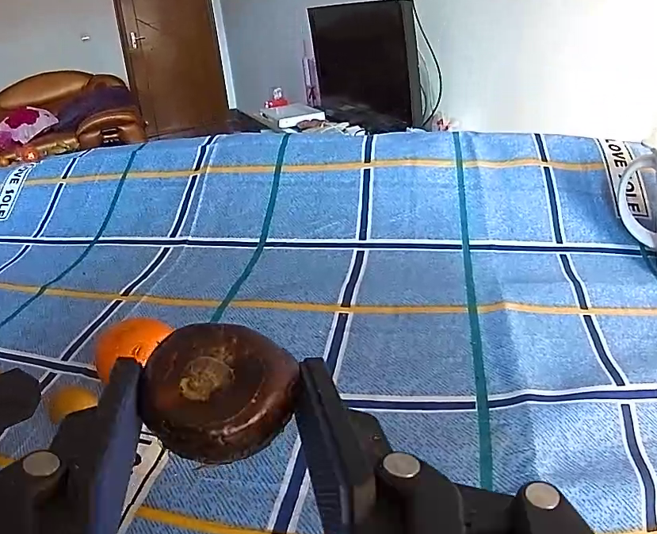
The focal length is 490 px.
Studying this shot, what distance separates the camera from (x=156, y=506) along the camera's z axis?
0.174m

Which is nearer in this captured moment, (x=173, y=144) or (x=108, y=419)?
(x=108, y=419)

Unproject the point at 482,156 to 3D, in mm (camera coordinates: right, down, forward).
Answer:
(132, -89, 388)

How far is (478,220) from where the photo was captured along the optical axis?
1.189 ft

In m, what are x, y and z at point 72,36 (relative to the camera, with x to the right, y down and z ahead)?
(-2.127, -2.014, 3.448)

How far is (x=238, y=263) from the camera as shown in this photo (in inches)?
13.97

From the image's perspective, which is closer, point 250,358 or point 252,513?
point 250,358

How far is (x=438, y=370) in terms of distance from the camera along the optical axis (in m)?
0.242

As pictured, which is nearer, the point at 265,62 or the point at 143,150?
the point at 143,150

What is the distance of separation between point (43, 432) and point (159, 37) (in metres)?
4.412

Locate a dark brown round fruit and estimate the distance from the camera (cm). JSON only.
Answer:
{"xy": [220, 412], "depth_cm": 9.9}

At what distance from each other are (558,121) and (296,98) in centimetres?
205.3

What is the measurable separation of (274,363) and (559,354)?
0.195 m

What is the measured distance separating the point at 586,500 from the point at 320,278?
8.65 inches

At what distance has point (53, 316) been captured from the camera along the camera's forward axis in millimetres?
299

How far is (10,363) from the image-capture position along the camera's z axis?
251mm

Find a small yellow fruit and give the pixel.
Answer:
(72, 401)

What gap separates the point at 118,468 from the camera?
0.252 ft

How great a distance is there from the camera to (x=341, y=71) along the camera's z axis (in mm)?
1919
